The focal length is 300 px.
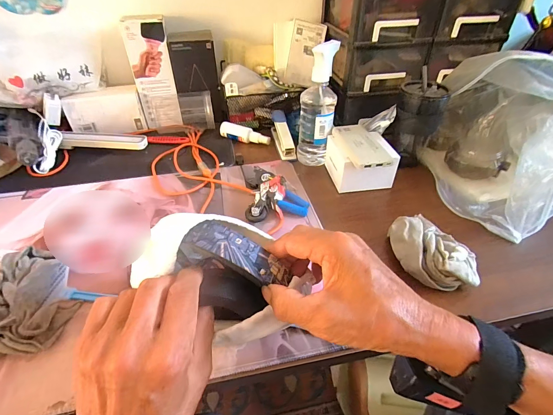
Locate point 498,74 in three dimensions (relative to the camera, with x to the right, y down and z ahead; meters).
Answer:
(0.406, -0.243, 0.545)

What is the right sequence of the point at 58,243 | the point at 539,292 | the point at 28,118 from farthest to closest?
the point at 28,118
the point at 539,292
the point at 58,243

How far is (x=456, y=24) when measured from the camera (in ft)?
1.954

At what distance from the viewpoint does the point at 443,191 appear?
20.89 inches

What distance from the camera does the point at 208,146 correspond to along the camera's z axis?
68.1 centimetres

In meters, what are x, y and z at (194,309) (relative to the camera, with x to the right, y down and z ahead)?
(-0.059, 0.073, 0.215)

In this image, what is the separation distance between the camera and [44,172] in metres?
0.598

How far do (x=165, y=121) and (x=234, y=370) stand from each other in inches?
24.31

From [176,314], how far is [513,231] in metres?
0.502

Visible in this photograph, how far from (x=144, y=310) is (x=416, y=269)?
0.327 meters

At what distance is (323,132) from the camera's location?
1.898 ft

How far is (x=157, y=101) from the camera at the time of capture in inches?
28.07

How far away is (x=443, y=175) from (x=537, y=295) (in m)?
0.295

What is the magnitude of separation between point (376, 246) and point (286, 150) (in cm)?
28.2

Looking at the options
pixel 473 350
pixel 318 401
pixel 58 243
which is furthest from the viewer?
pixel 318 401

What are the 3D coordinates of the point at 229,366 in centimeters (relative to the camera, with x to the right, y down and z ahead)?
(-4.9, 16.8, 31.6)

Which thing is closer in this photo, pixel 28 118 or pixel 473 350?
pixel 473 350

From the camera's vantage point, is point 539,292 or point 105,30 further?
point 105,30

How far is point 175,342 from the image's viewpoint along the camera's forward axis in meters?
0.191

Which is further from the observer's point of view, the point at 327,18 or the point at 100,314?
the point at 327,18

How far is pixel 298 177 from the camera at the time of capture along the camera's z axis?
0.587 m

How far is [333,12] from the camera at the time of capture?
718mm
